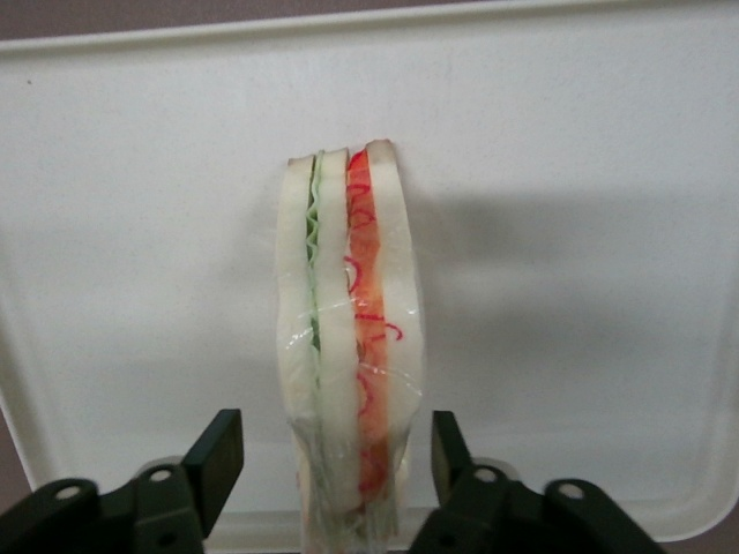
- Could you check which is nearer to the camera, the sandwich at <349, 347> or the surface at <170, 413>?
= sandwich at <349, 347>
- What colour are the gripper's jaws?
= Black.
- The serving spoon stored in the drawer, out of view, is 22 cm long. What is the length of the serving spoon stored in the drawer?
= 22 cm.
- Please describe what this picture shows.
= A sandwich wrapped in clear film stands on a pale tray, with the two black jaws of a gripper at the lower edge of the view.
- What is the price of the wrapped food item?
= The photo does not show its price.
